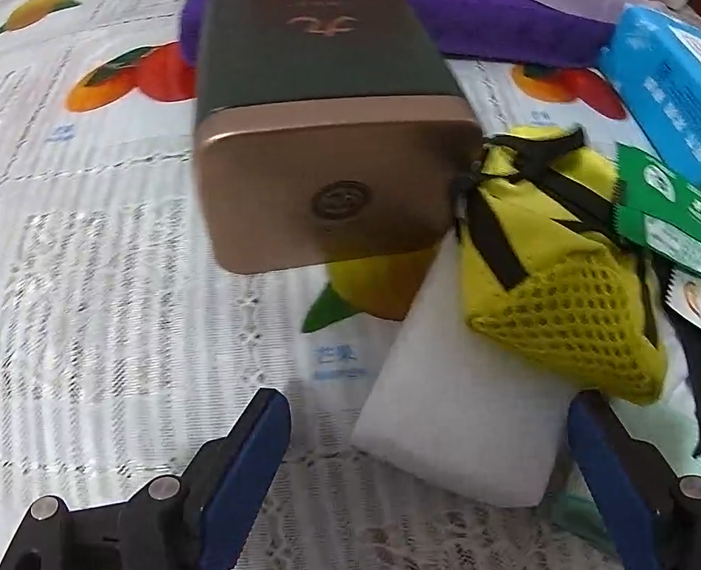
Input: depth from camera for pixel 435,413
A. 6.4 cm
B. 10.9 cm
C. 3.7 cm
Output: B. 10.9 cm
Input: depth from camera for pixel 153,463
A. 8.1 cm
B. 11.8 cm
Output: B. 11.8 cm
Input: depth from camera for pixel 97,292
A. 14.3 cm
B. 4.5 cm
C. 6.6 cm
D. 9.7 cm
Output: A. 14.3 cm
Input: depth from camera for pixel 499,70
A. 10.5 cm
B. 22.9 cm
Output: B. 22.9 cm
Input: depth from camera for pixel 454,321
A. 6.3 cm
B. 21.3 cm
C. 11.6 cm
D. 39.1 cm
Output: C. 11.6 cm
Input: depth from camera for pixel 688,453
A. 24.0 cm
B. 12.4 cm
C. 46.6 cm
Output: B. 12.4 cm
